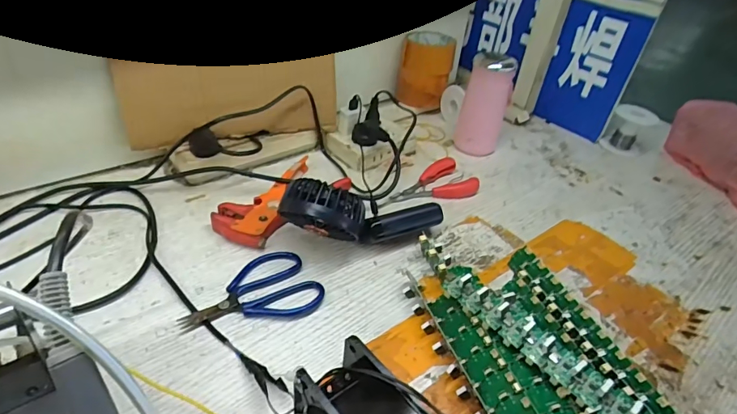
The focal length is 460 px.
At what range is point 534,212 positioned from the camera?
0.574 m

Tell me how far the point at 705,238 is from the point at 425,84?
1.416 feet

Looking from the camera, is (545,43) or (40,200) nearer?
(40,200)

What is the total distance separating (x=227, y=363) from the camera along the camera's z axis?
14.72 inches

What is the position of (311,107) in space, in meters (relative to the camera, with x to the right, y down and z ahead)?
(-0.075, -0.132, 0.600)

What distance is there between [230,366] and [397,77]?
53.0cm

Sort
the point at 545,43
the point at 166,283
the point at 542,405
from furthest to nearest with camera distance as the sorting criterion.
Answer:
1. the point at 545,43
2. the point at 166,283
3. the point at 542,405

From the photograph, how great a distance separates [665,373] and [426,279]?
225mm

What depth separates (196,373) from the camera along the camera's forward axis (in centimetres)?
36.5

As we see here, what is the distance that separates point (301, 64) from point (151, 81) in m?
0.178

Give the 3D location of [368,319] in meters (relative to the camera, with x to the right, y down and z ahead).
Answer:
(0.000, 0.105, 0.424)

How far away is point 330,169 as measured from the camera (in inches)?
23.98

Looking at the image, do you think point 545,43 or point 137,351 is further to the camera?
point 545,43

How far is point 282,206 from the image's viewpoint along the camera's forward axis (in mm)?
449

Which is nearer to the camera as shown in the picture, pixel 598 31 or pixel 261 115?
pixel 261 115

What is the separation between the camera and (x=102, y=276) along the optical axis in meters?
0.432

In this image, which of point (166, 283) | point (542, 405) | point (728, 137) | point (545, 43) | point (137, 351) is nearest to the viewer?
point (542, 405)

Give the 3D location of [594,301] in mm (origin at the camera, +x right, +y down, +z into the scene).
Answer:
(233, 97, 469)

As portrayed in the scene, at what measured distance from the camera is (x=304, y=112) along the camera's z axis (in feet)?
1.972

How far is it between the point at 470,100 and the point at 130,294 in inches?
19.10

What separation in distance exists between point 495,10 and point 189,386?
737 millimetres

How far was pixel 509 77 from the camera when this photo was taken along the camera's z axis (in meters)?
0.607

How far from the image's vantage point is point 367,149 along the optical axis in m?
0.621
